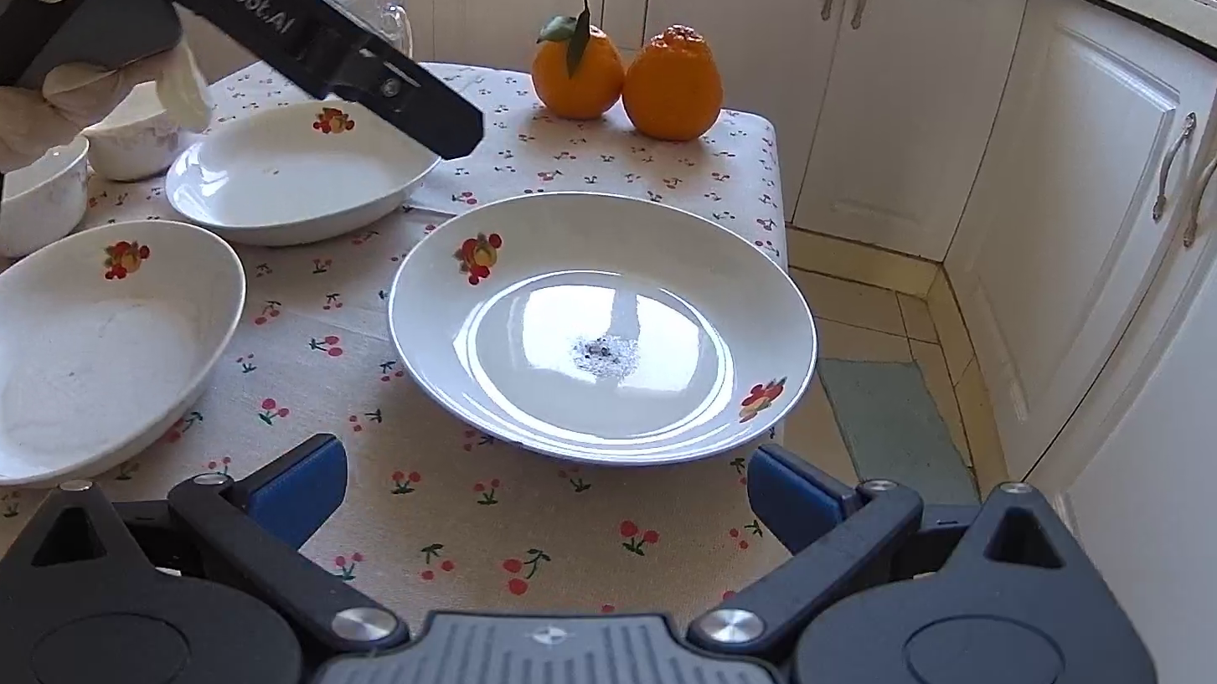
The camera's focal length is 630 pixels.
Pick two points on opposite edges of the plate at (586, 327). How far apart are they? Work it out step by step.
Actual size ≈ 17.4 cm
Opposite edges: (390, 298), (814, 359)
Size in the image = √((814 − 390)² + (359 − 298)²) = 428 px
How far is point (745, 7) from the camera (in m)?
1.05
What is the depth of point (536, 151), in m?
0.45
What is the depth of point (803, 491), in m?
0.10
